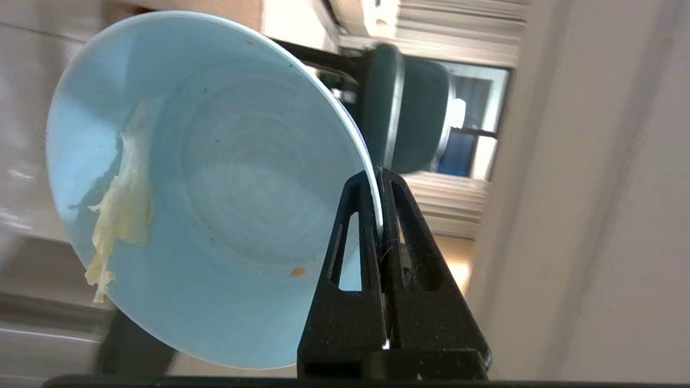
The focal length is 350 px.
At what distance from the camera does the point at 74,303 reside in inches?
15.48

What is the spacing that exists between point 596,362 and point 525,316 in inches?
5.62

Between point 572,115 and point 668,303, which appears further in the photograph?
point 572,115

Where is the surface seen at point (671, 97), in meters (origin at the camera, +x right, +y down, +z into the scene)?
(0.291, -0.089, 0.306)

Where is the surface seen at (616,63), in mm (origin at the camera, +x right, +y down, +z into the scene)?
(295, -145, 373)

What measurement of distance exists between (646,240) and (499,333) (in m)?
0.32

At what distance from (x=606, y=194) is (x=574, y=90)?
0.15 meters

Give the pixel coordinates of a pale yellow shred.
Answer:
[122,216]

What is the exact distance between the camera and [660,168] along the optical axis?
1.016 ft

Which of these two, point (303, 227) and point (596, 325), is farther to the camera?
point (596, 325)

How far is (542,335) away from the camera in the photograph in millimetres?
456

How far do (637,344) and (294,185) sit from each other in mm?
359

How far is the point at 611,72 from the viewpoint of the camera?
38.0cm

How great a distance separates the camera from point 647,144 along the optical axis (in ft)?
1.06

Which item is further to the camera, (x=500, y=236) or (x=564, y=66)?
(x=500, y=236)

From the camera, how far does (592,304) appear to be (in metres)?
0.37

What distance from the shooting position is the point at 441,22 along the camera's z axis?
4008mm

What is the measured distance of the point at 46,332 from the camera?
37.4 cm
